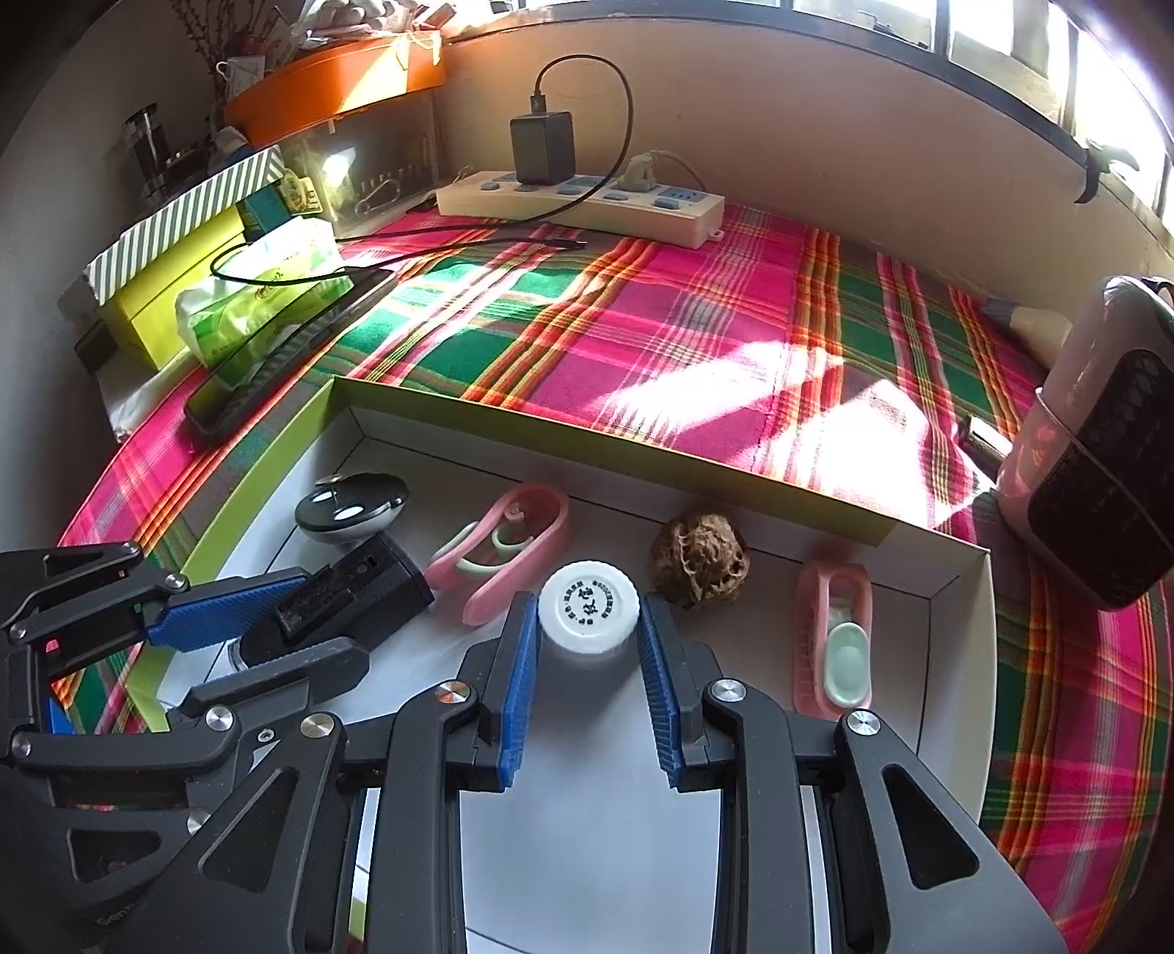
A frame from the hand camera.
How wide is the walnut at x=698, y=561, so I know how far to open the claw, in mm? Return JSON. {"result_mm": 27}
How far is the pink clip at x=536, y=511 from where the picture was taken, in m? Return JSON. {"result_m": 0.136}
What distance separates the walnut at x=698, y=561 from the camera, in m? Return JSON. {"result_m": 0.113}
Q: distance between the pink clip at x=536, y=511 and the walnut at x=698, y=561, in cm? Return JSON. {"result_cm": 5.1}
